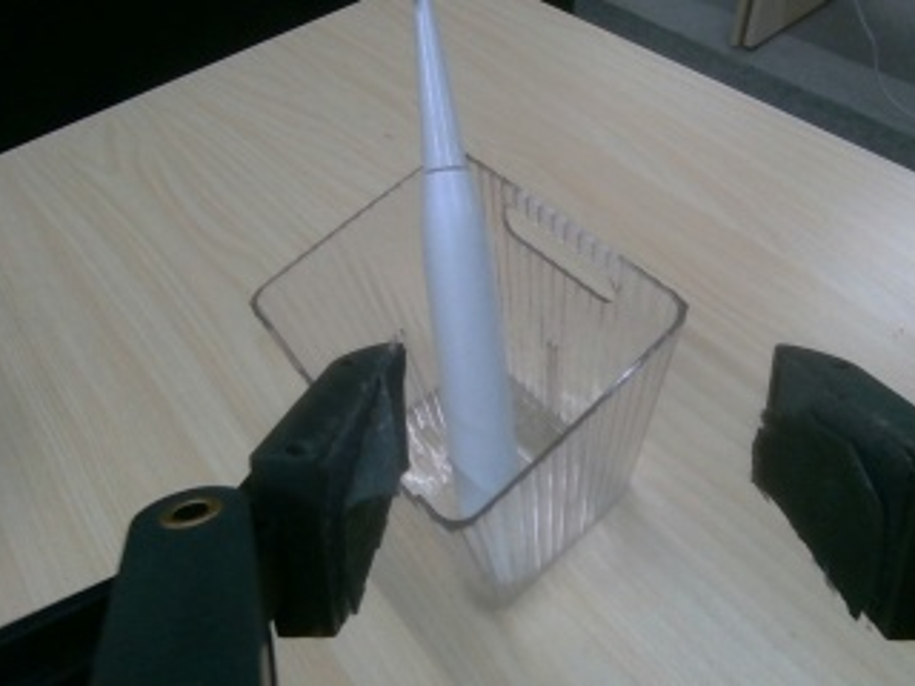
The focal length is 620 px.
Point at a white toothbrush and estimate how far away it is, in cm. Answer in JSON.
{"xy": [458, 312], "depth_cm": 21.1}
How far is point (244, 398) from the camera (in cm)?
30.3
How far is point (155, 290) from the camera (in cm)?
35.0
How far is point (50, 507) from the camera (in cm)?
27.3
